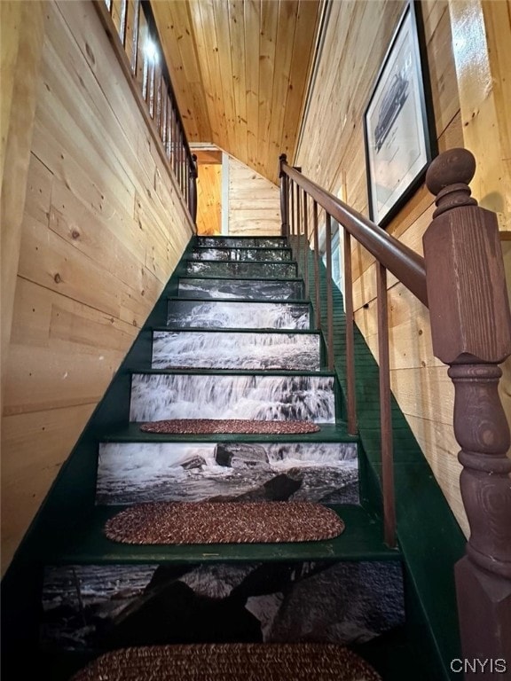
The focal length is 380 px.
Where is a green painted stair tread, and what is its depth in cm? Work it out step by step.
Location: (107, 551)
Edges: (41, 548), (397, 551)
Span in pixels = √((397 - 41)² + (551 - 548)²) = 356 px
Actual span ≈ 85.8 cm
Distance from the camera = focal length · actual span / span in pixels = 380 · 85.8 / 356 = 91.6 cm
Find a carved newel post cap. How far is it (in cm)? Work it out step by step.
Location: (452, 179)
Edges: (444, 212), (458, 148)
Span in pixels = √((458 - 444)² + (212 - 148)²) = 66 px
Actual span ≈ 11.6 cm
Distance from the camera = focal length · actual span / span in pixels = 380 · 11.6 / 66 = 66.8 cm
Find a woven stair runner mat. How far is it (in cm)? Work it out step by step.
Location: (224, 522)
Edges: (105, 526), (341, 520)
Span in pixels = √((341 - 105)² + (526 - 520)²) = 236 px
Actual span ≈ 63.7 cm
Distance from the camera = focal length · actual span / span in pixels = 380 · 63.7 / 236 = 102.6 cm
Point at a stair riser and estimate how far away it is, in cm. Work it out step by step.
Location: (217, 604)
Edges: (44, 609), (401, 598)
Span in pixels = √((401 - 44)² + (609 - 598)²) = 357 px
Actual span ≈ 83.7 cm
Distance from the camera = focal length · actual span / span in pixels = 380 · 83.7 / 357 = 89.1 cm
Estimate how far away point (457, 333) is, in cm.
62.9
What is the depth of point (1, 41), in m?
0.716
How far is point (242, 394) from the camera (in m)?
1.482
